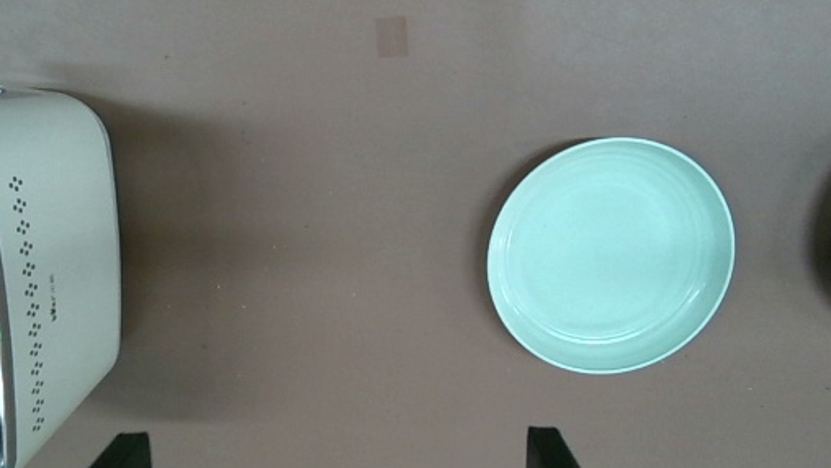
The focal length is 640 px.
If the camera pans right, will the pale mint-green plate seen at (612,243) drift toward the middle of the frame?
yes

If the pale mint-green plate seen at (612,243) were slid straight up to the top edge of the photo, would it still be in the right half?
yes

